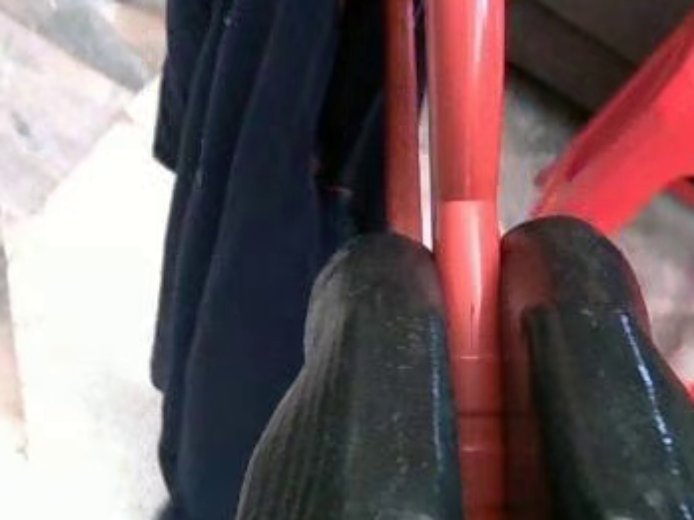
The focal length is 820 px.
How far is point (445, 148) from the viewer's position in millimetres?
92

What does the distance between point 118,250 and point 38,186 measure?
12.7 centimetres

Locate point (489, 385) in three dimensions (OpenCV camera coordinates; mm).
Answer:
(15, 13, 82)

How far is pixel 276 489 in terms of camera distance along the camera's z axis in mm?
62

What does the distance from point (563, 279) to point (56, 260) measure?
3.038 feet

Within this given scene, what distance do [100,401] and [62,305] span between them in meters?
0.120

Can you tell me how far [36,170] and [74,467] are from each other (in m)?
0.368

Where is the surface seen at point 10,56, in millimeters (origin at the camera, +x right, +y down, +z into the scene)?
(-437, -267, 1066)

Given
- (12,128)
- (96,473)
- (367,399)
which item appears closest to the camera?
(367,399)

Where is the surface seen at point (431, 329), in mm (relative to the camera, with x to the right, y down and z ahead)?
(8, 6, 72)

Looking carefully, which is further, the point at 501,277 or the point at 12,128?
the point at 12,128

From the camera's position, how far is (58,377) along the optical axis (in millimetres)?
865

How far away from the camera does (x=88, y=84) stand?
1076 mm

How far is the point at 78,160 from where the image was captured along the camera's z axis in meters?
1.009

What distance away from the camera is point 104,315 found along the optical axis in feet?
2.995

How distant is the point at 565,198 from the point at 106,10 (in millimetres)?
703

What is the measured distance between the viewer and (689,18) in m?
0.900

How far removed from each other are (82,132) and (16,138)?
7.6 cm

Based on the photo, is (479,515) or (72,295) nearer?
(479,515)

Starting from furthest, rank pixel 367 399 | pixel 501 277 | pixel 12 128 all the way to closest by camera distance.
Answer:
pixel 12 128, pixel 501 277, pixel 367 399

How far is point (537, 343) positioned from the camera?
70mm

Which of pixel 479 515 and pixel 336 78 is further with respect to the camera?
pixel 336 78

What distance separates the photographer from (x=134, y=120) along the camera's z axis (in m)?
1.064
